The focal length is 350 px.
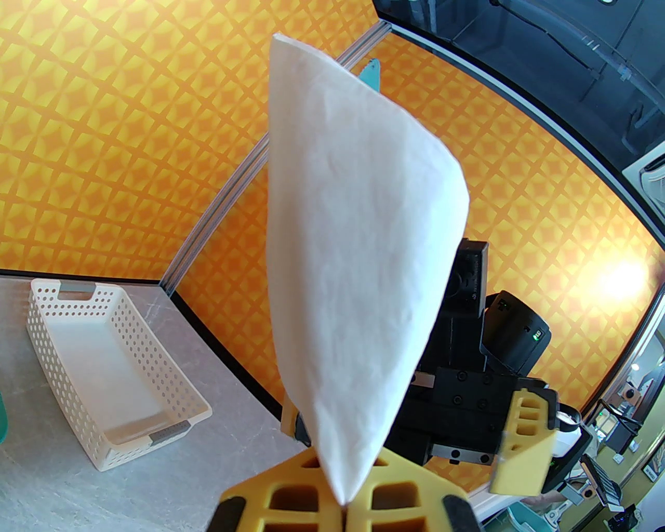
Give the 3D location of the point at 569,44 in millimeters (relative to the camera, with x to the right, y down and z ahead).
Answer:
(1907, -1901, 1778)

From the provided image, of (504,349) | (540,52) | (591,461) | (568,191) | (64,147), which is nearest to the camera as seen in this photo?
(504,349)

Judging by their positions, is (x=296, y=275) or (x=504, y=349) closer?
(x=296, y=275)

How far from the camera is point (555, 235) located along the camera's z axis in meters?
0.651

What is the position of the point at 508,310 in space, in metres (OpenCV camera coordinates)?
(0.138, 0.026, 0.253)

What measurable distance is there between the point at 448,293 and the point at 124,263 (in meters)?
0.746

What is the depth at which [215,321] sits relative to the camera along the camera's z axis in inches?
33.47

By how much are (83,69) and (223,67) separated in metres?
0.293

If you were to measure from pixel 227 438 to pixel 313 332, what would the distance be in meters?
0.593

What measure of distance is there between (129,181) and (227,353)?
1.576 feet

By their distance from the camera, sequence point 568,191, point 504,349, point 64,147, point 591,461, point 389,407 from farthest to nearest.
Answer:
point 568,191 → point 591,461 → point 64,147 → point 504,349 → point 389,407

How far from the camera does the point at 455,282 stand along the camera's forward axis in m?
0.194

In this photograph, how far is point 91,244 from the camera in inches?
22.64

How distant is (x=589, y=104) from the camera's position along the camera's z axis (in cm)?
210.4

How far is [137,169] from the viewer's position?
56.6 centimetres

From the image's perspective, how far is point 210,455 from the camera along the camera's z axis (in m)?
0.483

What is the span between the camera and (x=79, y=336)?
45.3cm

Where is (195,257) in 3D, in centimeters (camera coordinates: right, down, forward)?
(-36.8, -5.1, 86.9)

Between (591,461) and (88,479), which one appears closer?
(88,479)

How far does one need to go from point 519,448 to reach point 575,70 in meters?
3.244

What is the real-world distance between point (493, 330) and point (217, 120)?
65.8 cm

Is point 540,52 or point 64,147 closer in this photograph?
point 64,147

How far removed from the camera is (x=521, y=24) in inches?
80.16
